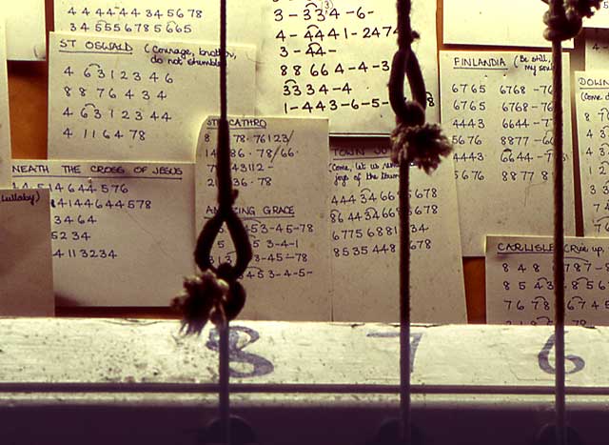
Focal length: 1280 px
Okay, and how long is the rope hanging loop at 222,278? -> 13.5 centimeters
More than 2.7 centimeters wide: is that true of the rope knot at 209,299? Return a boolean. -> true
Estimate, in the real 3D scene, the distance from the rope knot at 209,299 to the rope hanging loop at 222,278. -> 4.3 centimeters
